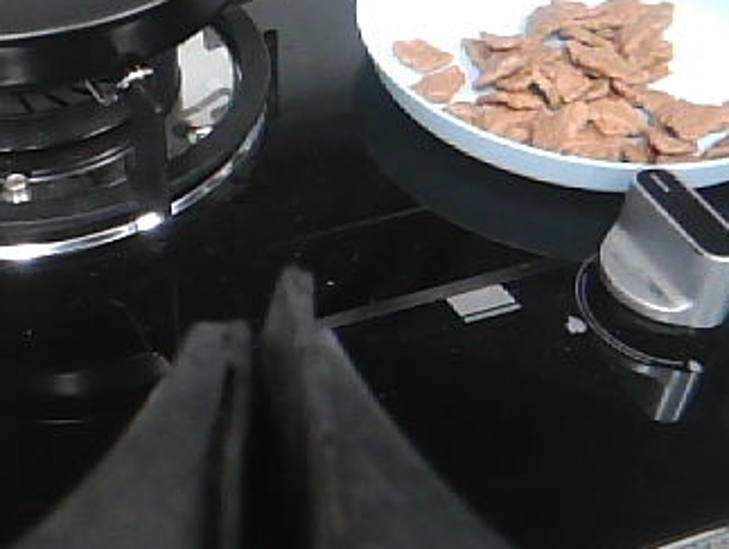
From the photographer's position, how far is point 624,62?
1.402 ft

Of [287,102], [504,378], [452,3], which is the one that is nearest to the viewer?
[504,378]

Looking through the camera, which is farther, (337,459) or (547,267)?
(547,267)

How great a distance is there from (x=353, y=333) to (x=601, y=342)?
0.074 metres

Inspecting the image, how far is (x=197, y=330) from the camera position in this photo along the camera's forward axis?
0.359 ft

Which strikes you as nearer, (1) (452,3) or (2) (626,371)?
(2) (626,371)

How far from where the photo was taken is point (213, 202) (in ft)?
1.256

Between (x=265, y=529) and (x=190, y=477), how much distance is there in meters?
0.025

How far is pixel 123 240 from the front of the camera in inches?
14.44

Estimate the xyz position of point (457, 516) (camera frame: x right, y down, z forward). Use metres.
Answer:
(0.006, 0.017, 0.081)

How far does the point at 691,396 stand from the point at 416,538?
27.4cm

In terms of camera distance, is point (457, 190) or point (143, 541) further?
point (457, 190)

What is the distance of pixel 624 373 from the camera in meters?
0.339

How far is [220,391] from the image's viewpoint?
0.095 m

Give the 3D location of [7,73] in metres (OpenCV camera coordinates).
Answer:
(-0.102, -0.057, 0.308)

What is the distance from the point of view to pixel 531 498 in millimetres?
309

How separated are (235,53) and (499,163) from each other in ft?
0.381

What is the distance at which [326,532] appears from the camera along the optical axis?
0.252 feet

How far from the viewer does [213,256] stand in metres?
0.365

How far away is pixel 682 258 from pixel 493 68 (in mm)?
130

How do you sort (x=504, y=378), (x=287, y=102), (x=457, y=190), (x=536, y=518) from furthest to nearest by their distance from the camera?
(x=287, y=102), (x=457, y=190), (x=504, y=378), (x=536, y=518)

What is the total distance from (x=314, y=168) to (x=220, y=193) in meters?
0.036

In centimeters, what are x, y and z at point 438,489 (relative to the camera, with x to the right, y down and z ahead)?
(0.5, 1.6, 8.4)
